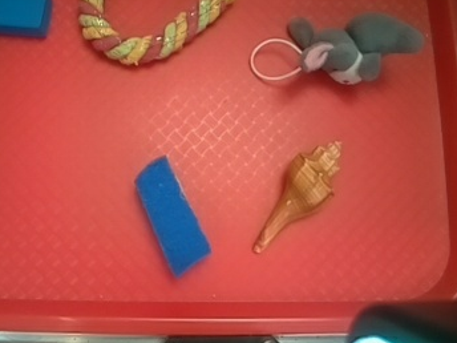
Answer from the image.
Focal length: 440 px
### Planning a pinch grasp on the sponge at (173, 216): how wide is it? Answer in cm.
2.7 centimetres

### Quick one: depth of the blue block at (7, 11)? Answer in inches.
11.5 inches

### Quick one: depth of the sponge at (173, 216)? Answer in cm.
27.2 centimetres

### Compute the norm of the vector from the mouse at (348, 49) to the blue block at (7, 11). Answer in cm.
22.5 centimetres

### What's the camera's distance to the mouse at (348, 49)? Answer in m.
0.261 metres

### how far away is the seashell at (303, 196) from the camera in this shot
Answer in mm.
275 millimetres

